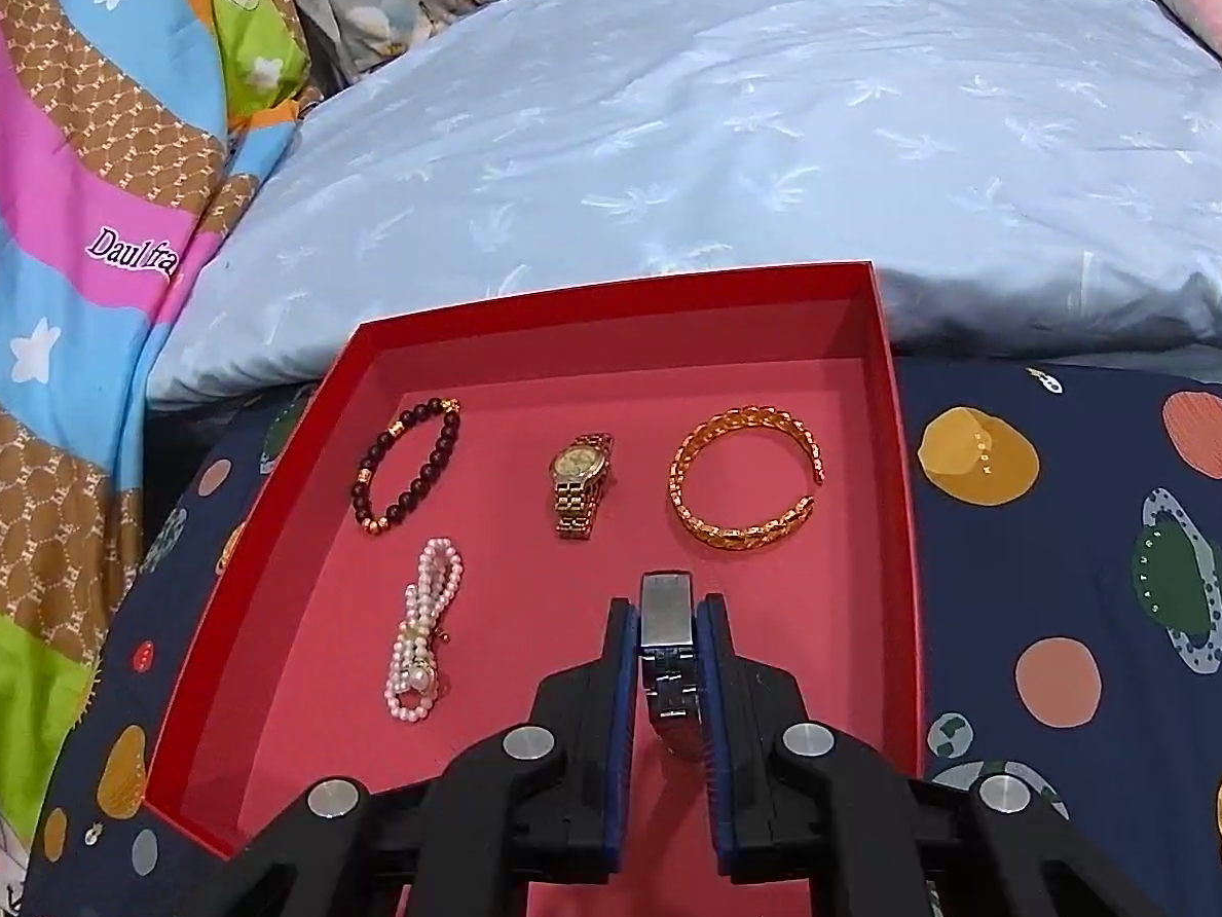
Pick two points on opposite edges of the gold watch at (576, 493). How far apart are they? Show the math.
Actual size ≈ 4.2 cm
Edge pixels: (571, 539), (583, 435)
Size in the image = √((583 - 571)² + (539 - 435)²) = 105 px
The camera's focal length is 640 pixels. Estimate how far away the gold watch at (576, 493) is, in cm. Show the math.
Distance from the camera = focal length × actual size / size in the image = 640 × 4.2 / 105 = 25.6 cm
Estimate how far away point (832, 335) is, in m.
0.254
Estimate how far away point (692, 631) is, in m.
0.116
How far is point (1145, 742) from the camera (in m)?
0.141
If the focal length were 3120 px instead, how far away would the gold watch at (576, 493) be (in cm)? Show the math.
Distance from the camera = focal length × actual size / size in the image = 3120 × 4.2 / 105 = 124.8 cm
